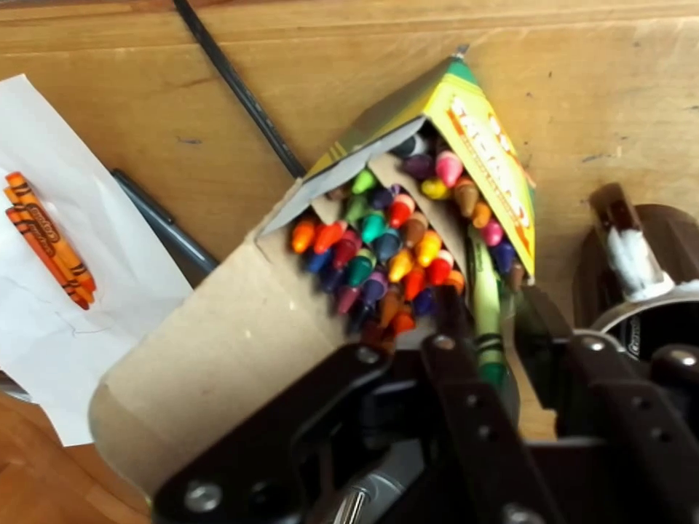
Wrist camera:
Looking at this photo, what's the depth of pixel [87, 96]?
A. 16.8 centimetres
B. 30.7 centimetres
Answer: B
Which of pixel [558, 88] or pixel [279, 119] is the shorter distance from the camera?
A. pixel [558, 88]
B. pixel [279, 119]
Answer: A
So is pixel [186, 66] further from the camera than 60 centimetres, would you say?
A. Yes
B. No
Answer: B
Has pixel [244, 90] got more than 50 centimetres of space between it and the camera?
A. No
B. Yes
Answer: A
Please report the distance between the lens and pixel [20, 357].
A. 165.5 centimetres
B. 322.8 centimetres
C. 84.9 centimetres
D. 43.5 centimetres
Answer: D
